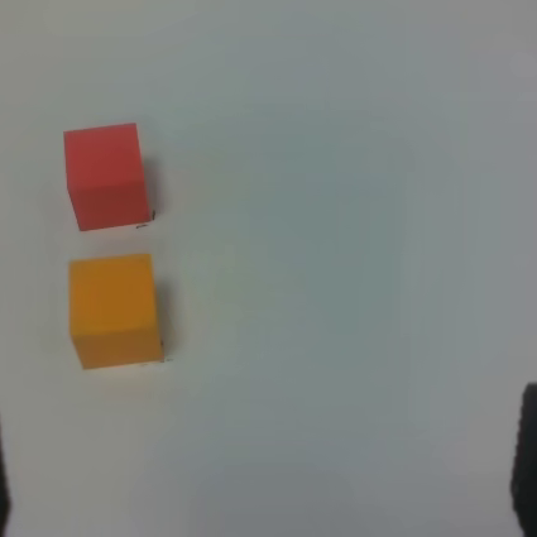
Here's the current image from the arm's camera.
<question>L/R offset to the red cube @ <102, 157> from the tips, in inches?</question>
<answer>Maybe 2.6 in to the left.</answer>
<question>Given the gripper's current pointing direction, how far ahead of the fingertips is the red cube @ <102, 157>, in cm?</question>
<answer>29.0 cm in the pointing direction.</answer>
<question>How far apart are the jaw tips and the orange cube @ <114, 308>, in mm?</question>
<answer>Estimated at 241 mm.</answer>
